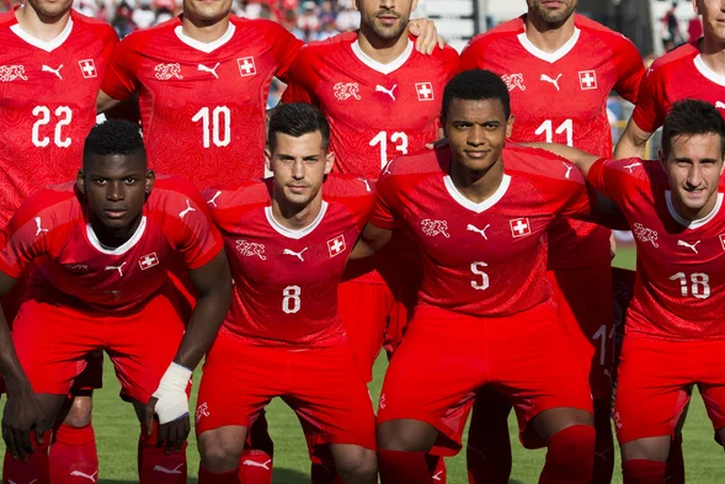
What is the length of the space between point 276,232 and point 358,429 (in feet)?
2.55

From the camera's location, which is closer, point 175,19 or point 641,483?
point 641,483

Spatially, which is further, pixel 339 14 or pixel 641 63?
pixel 339 14

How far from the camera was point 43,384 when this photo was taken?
37.9ft

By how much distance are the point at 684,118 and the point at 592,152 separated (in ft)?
6.38

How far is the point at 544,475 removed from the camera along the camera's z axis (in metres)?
11.7

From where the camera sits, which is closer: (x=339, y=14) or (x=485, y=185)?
(x=485, y=185)

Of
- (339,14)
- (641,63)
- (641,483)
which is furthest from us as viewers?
(339,14)

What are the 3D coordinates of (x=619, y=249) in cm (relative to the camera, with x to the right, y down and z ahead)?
(388, 11, 4847)

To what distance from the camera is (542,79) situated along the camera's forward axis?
13024 mm

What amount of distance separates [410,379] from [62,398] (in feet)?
4.16

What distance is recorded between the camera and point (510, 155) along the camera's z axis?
12.0 m

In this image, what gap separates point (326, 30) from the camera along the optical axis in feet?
204

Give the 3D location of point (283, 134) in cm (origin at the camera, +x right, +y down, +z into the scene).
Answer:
(-28, -38, 1150)

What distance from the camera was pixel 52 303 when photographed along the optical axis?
38.3ft

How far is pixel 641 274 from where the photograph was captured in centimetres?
1200

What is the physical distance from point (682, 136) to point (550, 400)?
1.16m

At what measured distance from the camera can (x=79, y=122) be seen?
12.7 metres

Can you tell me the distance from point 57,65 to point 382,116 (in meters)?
1.31

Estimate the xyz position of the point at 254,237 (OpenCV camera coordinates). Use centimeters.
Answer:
(-39, -2, 1173)

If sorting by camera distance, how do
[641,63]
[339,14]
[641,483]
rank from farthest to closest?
[339,14] → [641,63] → [641,483]

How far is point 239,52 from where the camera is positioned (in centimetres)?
1302

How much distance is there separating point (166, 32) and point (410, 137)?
1071mm
